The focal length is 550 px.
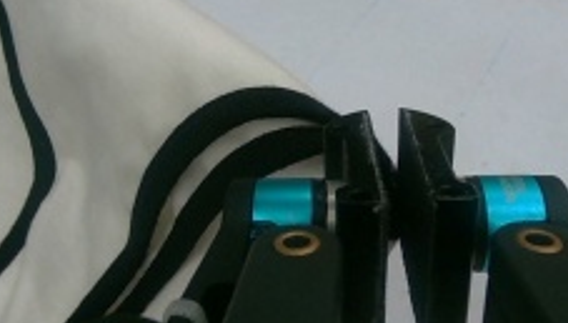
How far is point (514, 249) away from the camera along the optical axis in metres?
0.068

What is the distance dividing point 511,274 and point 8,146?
240 mm

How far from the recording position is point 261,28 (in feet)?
0.931

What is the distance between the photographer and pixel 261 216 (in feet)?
0.287

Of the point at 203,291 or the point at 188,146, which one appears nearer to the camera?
the point at 203,291

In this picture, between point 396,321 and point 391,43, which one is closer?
point 396,321

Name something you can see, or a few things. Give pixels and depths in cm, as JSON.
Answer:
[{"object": "strap", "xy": [213, 131], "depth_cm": 17.7}]

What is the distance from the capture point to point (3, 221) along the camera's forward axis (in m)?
0.227

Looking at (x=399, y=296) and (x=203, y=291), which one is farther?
(x=399, y=296)

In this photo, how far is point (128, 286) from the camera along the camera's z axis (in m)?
0.197

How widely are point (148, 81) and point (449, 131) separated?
0.114m

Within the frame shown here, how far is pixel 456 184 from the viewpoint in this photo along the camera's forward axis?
0.083 metres

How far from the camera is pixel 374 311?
0.085 meters

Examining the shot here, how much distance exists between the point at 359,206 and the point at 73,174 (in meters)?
0.178

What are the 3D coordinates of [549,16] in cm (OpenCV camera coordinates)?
(13.4, -7.3, 26.3)

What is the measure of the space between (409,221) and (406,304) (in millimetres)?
96

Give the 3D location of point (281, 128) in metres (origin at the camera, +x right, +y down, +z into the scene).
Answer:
(0.000, -0.010, 0.170)

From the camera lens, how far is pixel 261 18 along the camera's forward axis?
0.290m
